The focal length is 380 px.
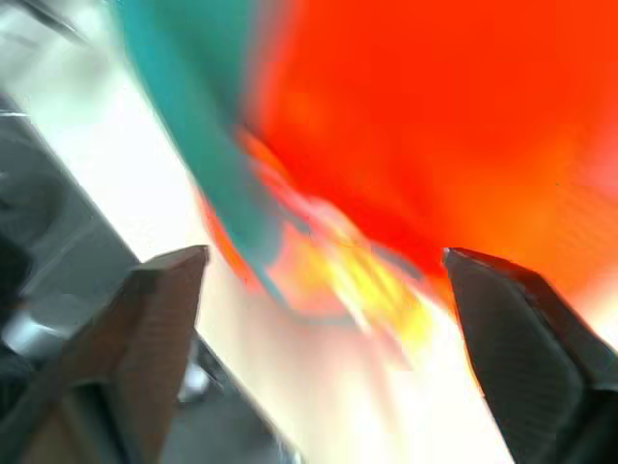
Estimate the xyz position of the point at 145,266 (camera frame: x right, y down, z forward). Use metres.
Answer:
(-0.034, 0.007, 0.082)

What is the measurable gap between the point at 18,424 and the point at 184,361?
39mm

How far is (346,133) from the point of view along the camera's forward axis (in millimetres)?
203

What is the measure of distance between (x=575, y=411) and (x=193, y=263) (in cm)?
8.1

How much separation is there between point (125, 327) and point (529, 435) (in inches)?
2.87

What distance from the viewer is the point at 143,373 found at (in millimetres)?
67

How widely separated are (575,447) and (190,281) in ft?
0.260

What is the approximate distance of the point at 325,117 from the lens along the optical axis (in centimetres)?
20.9

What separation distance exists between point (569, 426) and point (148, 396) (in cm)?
7.1

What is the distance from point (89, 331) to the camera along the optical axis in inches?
2.59

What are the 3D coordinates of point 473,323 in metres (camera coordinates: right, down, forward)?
(0.039, 0.021, 0.088)

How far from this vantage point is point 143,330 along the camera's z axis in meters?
0.065

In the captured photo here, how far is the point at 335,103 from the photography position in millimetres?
210

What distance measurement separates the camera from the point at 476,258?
0.294 feet

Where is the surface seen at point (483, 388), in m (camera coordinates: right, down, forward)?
(0.040, 0.035, 0.084)

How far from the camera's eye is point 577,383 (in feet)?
0.184

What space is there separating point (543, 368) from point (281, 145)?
17.7cm

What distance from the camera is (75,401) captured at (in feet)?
0.188
